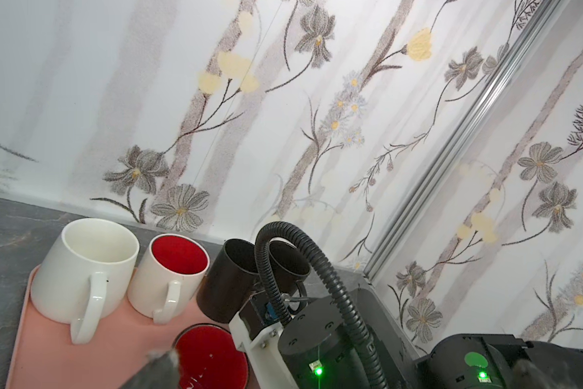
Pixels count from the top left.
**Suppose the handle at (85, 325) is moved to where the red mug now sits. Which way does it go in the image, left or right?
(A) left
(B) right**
B

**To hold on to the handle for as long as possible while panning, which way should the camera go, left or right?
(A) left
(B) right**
A

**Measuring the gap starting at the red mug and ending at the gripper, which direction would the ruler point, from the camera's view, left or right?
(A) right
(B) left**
A

